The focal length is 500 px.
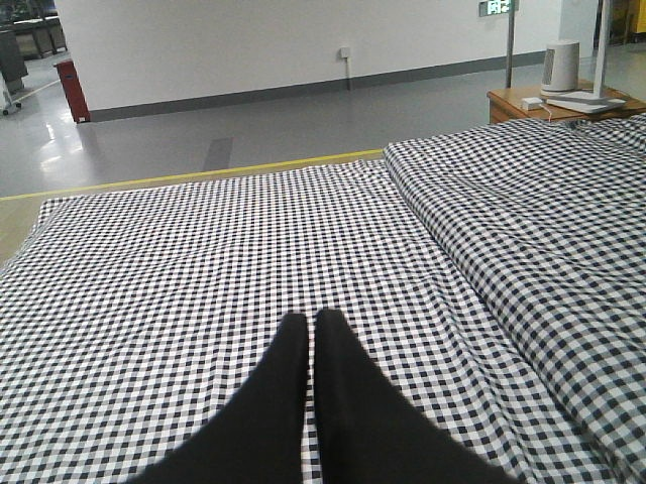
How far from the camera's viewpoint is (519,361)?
70.4cm

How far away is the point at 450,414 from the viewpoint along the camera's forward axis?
0.644 metres

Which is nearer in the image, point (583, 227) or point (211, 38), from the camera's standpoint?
point (583, 227)

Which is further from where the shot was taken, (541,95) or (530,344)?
(541,95)

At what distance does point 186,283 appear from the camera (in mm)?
1007

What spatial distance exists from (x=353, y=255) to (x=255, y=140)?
2.718 meters

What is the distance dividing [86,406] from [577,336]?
680 mm

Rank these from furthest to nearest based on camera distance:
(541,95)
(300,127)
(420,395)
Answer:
1. (300,127)
2. (541,95)
3. (420,395)

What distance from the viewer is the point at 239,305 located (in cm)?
91.7

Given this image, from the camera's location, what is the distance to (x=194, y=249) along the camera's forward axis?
1133 mm

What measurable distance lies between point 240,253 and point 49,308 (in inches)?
15.15

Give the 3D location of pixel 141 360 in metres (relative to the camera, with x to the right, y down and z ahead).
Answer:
(-0.271, 0.222, 0.809)

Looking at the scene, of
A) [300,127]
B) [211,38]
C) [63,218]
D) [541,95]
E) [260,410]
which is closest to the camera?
[260,410]

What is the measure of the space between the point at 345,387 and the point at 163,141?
403.3 cm

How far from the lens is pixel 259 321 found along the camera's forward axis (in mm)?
865

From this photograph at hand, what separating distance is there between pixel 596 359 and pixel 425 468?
646 millimetres

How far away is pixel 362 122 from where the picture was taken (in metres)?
3.693

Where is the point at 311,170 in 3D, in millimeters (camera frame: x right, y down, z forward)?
(1, -155, 1509)

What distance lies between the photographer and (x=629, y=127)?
4.601 feet

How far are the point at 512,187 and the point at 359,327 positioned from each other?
1.672ft

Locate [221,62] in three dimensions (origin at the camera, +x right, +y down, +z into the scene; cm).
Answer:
(-80.5, -144.6, 452.9)

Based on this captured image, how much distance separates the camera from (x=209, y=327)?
34.09 inches

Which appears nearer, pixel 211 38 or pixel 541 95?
pixel 541 95
